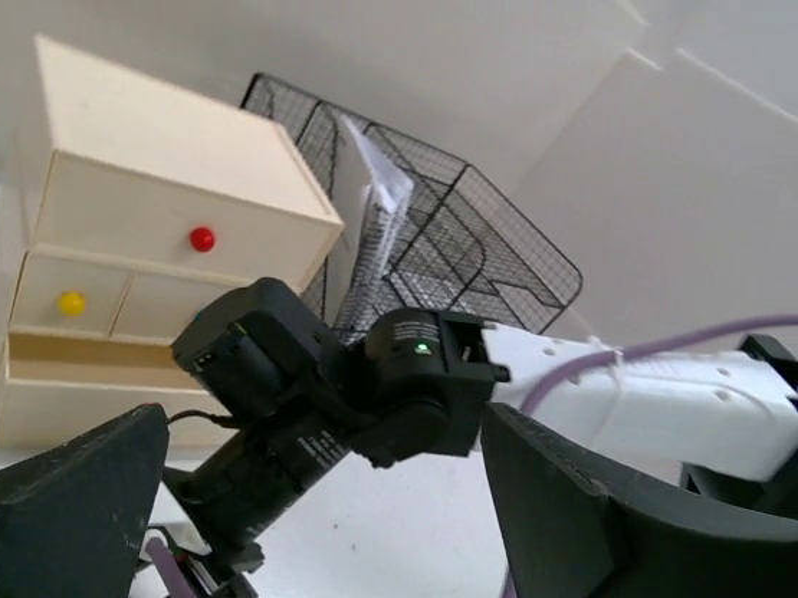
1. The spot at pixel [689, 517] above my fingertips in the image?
no
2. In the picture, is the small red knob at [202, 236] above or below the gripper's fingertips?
above
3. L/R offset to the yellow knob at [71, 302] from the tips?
left by 197 mm
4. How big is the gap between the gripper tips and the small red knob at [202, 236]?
308 mm
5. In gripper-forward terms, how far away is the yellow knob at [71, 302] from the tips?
213 mm
